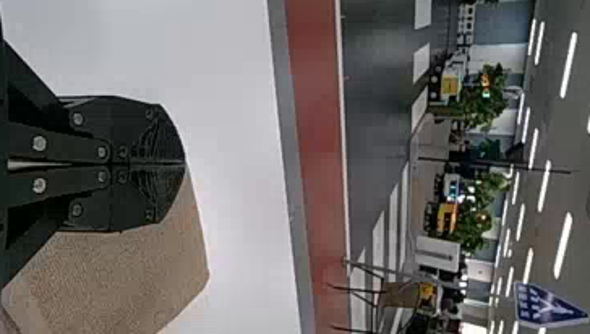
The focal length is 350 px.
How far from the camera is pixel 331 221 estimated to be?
3.22 m

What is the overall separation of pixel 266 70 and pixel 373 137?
392.0 centimetres

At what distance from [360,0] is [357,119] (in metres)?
1.14

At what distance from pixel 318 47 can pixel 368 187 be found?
2.17 metres

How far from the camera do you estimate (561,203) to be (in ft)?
20.00

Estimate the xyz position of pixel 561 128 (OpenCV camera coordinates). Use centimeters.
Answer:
(522.2, -74.6, 669.9)

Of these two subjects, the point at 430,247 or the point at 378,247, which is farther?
the point at 430,247

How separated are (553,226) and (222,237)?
25.626 ft

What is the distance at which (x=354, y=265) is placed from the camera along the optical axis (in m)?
3.69

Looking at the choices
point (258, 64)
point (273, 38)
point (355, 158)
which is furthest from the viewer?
point (355, 158)

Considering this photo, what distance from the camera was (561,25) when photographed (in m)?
7.73

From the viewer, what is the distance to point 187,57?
0.38 metres

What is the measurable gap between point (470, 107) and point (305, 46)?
7.15m

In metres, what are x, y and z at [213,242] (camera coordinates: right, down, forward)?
(-0.104, 0.096, 0.450)

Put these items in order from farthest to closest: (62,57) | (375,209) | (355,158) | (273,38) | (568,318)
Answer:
(375,209), (355,158), (568,318), (273,38), (62,57)

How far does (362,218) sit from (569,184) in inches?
165.16

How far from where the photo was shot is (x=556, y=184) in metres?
6.51

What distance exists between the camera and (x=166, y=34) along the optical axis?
0.35m

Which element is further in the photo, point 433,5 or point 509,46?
point 509,46

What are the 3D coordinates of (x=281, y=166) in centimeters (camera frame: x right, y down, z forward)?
(-2.2, -0.1, 57.7)

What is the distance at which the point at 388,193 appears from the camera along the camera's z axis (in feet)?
17.40

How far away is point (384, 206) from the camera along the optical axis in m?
5.22
